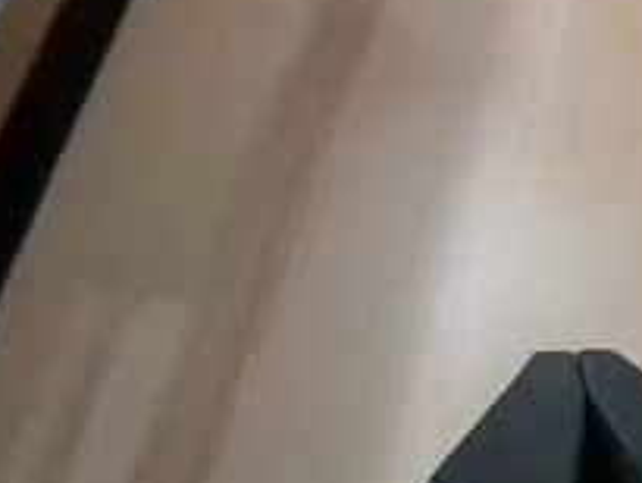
From where the picture was taken, pixel x=512, y=29 is about 17.2cm away.
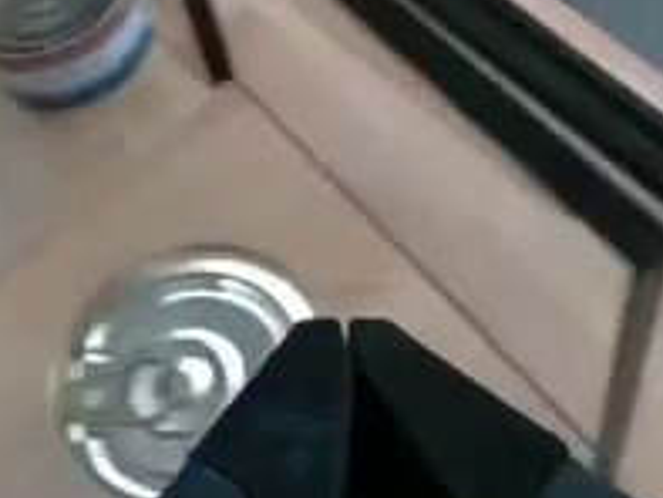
From where the picture was taken, pixel x=348, y=381 is about 9.0cm away.
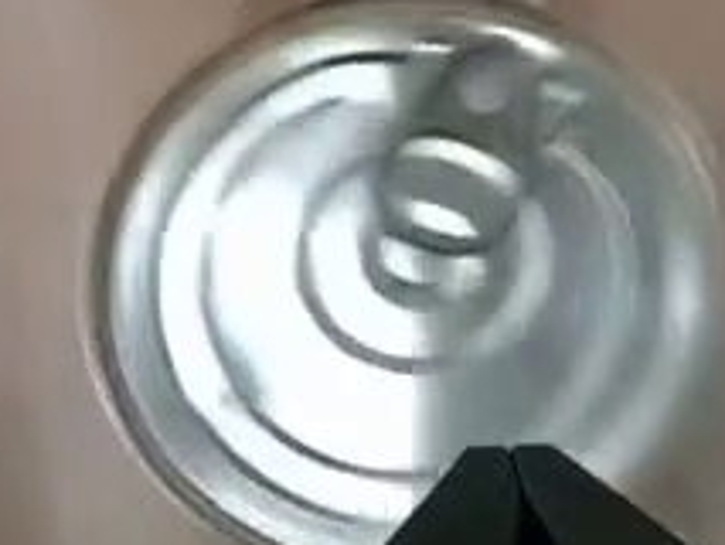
From where the picture was taken, pixel x=263, y=281 is about 14.4cm away.
